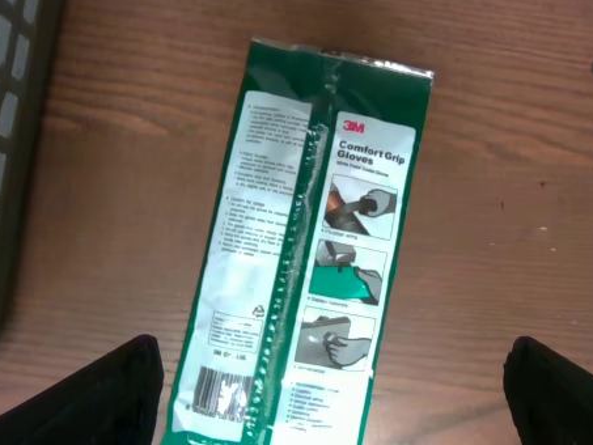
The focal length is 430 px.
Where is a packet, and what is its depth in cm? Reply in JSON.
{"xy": [272, 386], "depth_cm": 30.0}
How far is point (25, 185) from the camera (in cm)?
30.4
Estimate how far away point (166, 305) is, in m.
0.31
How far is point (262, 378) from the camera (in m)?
0.30
